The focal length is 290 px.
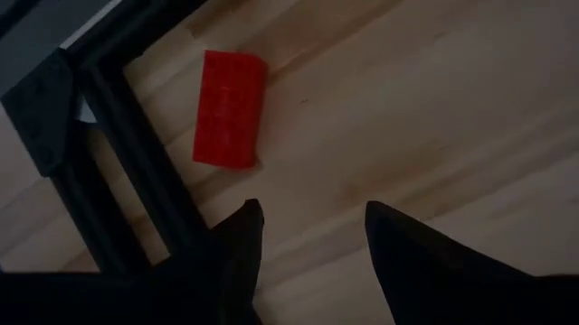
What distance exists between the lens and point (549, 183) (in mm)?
148

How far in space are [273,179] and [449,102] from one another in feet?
0.349

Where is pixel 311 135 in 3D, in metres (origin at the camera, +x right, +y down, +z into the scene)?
(0.012, -0.017, 0.172)

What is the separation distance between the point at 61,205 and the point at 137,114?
3.73 inches

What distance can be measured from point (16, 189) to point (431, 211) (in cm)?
28.1

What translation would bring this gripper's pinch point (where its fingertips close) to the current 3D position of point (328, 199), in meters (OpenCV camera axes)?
(0.012, 0.001, 0.064)

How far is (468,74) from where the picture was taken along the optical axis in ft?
0.496

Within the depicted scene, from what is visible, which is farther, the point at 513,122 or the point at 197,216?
the point at 197,216

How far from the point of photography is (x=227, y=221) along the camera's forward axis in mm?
85

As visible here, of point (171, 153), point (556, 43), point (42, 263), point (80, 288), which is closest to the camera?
point (80, 288)

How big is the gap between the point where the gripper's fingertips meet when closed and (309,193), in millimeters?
66

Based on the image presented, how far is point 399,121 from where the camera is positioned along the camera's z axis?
16.1 cm

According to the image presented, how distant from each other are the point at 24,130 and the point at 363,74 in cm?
21.4

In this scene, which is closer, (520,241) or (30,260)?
(520,241)

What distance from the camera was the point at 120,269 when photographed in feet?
0.599

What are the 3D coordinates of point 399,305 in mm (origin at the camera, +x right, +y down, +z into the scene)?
(30, 39, 81)

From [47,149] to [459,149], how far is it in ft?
0.806

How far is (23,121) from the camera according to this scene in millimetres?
185

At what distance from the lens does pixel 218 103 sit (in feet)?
0.534

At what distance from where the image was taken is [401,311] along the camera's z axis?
0.080 m

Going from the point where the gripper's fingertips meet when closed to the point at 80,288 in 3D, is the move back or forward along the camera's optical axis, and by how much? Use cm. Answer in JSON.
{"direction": "back", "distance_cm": 7.5}

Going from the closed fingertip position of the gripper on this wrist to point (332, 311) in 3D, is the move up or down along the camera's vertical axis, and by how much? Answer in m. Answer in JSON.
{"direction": "down", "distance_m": 0.071}

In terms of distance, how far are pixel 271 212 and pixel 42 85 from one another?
161mm

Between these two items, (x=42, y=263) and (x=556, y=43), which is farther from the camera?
(x=42, y=263)

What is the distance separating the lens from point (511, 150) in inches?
5.92

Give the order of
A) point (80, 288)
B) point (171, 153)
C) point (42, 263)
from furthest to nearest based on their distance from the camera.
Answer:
point (42, 263) → point (171, 153) → point (80, 288)

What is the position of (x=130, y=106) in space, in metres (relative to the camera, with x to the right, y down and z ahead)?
(-0.101, -0.037, 0.183)
